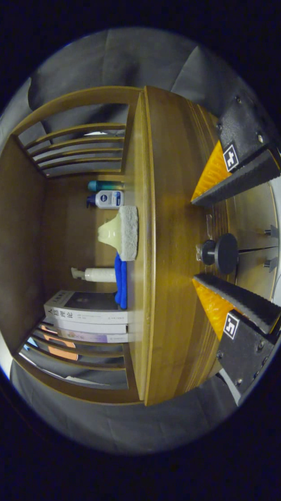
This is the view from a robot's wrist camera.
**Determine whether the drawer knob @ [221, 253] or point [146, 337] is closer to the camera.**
The drawer knob @ [221, 253]

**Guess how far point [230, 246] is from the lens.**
4 in

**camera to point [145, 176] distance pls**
5 in

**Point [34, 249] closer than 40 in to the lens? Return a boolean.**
True

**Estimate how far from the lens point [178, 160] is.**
5 in

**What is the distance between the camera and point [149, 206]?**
5 in

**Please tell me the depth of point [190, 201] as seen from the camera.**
6 in

